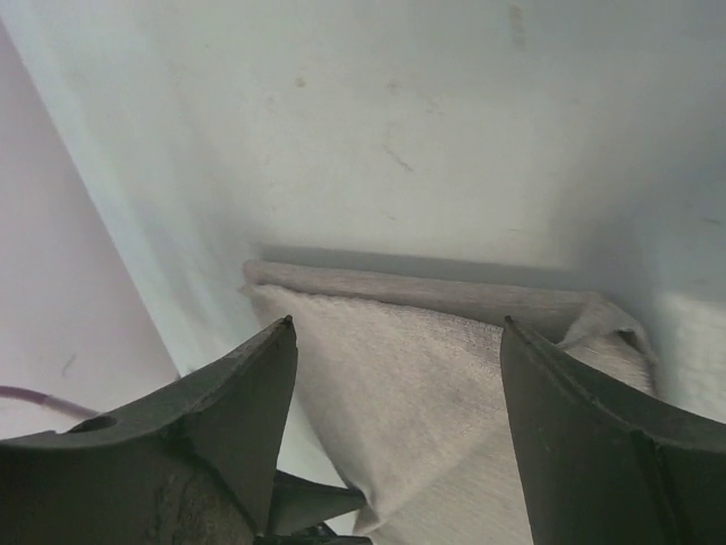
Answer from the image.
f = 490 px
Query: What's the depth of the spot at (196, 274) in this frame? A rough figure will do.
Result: Around 444 mm
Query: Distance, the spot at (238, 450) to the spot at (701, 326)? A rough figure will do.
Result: Around 119 mm
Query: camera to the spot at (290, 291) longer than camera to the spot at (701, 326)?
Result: Yes
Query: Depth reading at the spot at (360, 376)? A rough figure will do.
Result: Around 281 mm
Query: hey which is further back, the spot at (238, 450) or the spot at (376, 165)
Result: The spot at (376, 165)
